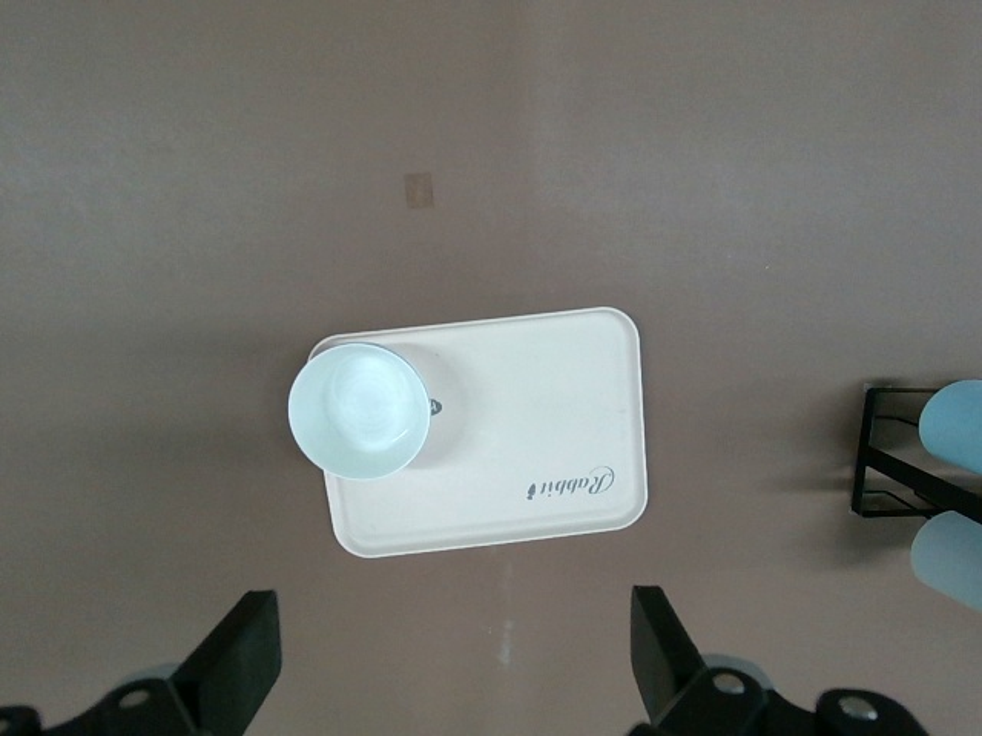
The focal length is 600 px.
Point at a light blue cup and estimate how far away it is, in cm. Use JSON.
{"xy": [952, 423], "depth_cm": 48.2}
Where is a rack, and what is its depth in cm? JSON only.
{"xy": [906, 473], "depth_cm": 52.1}
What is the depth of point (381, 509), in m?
0.583
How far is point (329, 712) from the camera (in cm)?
62.4
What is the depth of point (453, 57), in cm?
50.8
